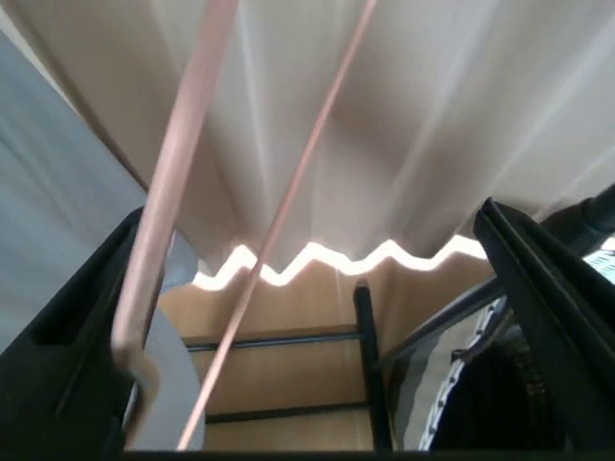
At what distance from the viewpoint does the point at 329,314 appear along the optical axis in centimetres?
97.1

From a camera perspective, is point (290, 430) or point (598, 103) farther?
point (290, 430)

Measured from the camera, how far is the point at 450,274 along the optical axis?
101.3 centimetres

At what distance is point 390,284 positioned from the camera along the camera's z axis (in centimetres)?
100.0

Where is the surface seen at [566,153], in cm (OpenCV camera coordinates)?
(40.3, -12.1, 65.2)

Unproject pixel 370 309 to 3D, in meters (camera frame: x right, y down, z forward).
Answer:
(0.147, 0.184, 0.977)

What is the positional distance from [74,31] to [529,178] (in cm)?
69.0

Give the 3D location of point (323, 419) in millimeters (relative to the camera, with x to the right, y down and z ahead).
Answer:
(34, 404, 888)

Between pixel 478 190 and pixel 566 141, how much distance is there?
0.509 feet

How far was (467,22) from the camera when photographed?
38.9cm

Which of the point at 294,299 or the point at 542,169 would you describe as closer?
the point at 542,169

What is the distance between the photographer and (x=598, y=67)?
48.3 centimetres

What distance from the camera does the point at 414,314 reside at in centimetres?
97.7

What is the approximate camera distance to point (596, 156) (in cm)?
67.1

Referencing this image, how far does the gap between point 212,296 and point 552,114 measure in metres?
0.74

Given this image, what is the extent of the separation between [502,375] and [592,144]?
1.726 ft

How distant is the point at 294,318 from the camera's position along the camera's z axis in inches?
37.78

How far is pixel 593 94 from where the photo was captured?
0.53m

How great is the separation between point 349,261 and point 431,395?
0.45 m

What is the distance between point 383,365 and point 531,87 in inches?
23.80
